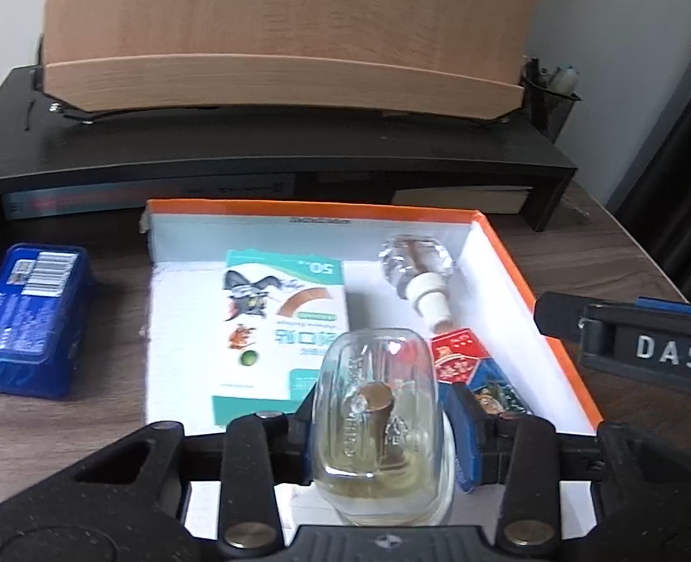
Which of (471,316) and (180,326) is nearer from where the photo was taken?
(180,326)

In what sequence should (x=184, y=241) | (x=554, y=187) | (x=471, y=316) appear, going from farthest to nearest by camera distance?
(x=554, y=187)
(x=471, y=316)
(x=184, y=241)

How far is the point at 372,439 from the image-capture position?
0.389ft

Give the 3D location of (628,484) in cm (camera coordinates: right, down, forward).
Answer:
(4.8, 3.5, 6.5)

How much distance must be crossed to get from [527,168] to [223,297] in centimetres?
26.5

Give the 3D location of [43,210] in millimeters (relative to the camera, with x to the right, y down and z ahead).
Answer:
(-233, -53, 307)

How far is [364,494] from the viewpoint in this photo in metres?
0.11

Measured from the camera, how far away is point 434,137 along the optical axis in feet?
1.16

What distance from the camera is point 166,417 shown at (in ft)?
0.75

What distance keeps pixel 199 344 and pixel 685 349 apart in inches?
9.47

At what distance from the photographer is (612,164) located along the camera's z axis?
29.85 inches

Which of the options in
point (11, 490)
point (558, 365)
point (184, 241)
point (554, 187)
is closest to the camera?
point (11, 490)

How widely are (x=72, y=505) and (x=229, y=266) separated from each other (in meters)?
0.21

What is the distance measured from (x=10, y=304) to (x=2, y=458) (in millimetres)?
83

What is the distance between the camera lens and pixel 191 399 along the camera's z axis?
0.24 metres

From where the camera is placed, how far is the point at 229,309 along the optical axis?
0.25 meters

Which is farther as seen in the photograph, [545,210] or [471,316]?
[545,210]

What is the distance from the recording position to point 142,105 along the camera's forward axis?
281 millimetres

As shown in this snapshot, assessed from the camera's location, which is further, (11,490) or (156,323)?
(156,323)

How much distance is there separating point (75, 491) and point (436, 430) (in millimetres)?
91

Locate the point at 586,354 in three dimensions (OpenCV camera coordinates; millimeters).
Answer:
(70, 21, 124)

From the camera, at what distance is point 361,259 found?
1.100ft

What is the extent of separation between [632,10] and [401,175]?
505 millimetres
